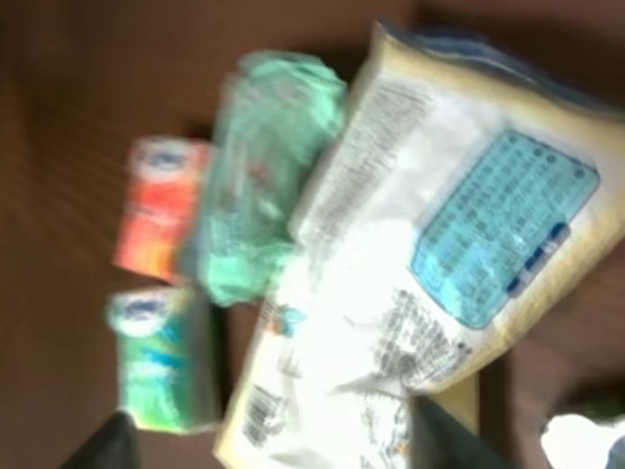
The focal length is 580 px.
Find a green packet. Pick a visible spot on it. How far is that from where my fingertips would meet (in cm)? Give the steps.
Where the fingertips would meet: at (257, 456), depth ≈ 9.5 cm
Green packet: at (160, 321), depth ≈ 27.7 cm
Forward = object depth - fingertip depth = 27.7 - 9.5 = 18.2 cm
Right of the fingertips ≈ -4.7 cm
Down from the fingertips ≈ 0.2 cm
Straight-line distance = √(forward² + right² + down²) = √(18.2² + (-4.7)² + 0.2²) = 18.8 cm
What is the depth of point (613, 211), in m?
0.148
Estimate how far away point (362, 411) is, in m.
0.194
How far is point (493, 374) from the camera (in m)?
0.210
